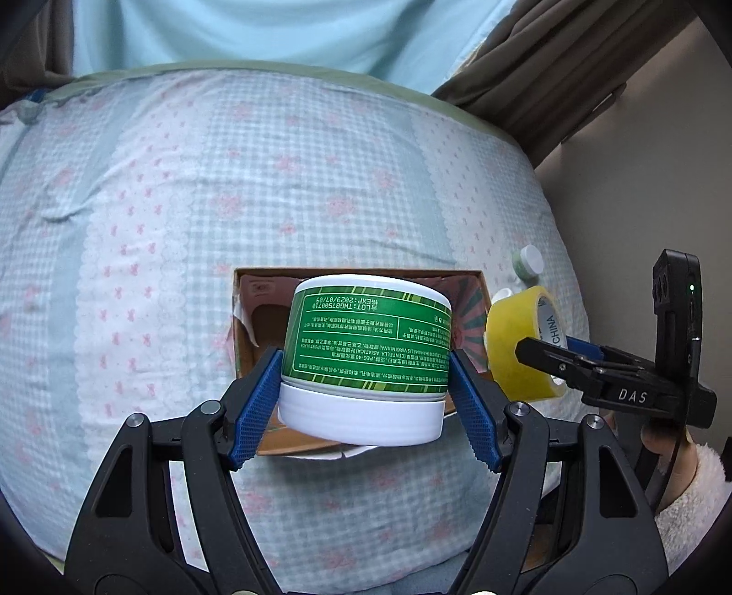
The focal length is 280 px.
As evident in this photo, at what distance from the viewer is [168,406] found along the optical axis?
24.6 centimetres

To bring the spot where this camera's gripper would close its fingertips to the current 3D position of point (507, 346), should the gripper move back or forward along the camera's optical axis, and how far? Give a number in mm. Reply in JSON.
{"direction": "forward", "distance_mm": 41}

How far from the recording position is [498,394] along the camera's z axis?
0.274 feet

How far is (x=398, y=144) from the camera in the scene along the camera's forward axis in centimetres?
52.3

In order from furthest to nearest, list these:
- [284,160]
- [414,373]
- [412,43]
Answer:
[412,43]
[284,160]
[414,373]

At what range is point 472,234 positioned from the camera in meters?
0.522

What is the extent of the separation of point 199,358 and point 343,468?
0.736ft

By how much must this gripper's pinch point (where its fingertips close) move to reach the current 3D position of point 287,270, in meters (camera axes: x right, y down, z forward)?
(-0.075, -0.044, 0.130)

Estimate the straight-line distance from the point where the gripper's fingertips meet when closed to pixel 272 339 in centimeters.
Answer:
22.3

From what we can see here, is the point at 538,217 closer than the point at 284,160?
No

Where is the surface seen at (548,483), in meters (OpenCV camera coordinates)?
(0.399, 0.444, 0.397)

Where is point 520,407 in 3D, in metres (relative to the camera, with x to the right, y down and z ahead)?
(0.049, 0.040, 0.073)

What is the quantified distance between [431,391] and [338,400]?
33 millimetres

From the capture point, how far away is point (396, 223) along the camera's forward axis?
45.5cm

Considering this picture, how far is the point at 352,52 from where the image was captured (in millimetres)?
668

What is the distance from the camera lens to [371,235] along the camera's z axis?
0.428m

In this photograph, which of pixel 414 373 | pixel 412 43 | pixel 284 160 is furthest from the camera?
pixel 412 43

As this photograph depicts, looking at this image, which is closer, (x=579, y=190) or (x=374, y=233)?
(x=374, y=233)

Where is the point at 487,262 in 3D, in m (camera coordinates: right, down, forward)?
(0.237, -0.034, 0.515)

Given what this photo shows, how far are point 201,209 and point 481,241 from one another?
1.631 ft

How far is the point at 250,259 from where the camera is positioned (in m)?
0.345

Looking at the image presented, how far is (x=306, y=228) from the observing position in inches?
15.36

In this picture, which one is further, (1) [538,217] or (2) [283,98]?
(1) [538,217]

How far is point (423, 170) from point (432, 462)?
521 mm

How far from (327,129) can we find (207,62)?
0.350 metres

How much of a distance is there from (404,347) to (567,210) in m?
1.059

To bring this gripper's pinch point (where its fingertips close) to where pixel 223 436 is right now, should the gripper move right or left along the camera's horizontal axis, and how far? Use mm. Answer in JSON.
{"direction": "left", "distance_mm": 42}
